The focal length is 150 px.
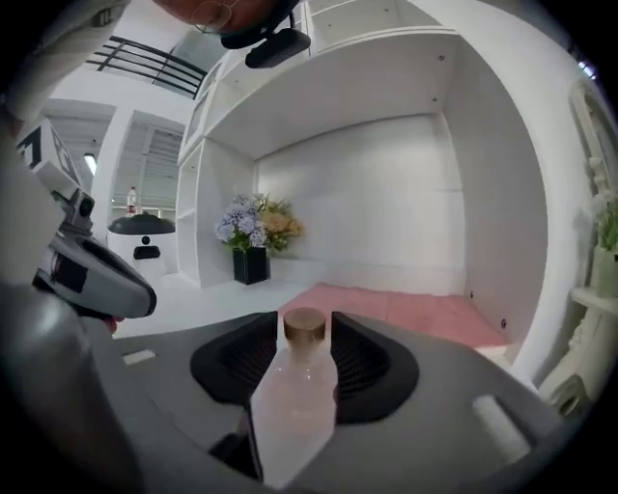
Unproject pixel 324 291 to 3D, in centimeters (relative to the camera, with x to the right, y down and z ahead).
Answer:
(4.1, 11.9, 35.4)

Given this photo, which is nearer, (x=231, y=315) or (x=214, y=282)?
(x=231, y=315)

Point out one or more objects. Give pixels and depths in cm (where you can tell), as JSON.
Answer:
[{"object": "pale pink bottle", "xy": [294, 397]}, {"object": "pink mat", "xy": [406, 310], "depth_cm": 22.8}]

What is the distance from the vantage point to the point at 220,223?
1.126 feet

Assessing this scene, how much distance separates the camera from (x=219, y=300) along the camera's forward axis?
1.078 feet

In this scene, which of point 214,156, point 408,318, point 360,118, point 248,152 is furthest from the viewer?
point 248,152

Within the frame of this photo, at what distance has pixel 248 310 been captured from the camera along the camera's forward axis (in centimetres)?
29.3

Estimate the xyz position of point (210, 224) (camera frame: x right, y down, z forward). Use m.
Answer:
(-0.308, -0.062, 0.404)

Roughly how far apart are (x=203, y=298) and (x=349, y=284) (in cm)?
39.3

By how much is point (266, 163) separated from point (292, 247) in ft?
1.18

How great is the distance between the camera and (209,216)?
399 mm

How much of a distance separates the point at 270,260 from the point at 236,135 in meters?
0.44

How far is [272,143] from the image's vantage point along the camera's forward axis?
1.466 feet

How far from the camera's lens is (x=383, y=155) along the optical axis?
32.8 centimetres

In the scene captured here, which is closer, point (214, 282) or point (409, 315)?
point (409, 315)

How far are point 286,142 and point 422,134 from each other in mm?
421

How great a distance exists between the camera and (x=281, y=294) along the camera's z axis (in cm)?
37.6

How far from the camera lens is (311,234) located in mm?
446
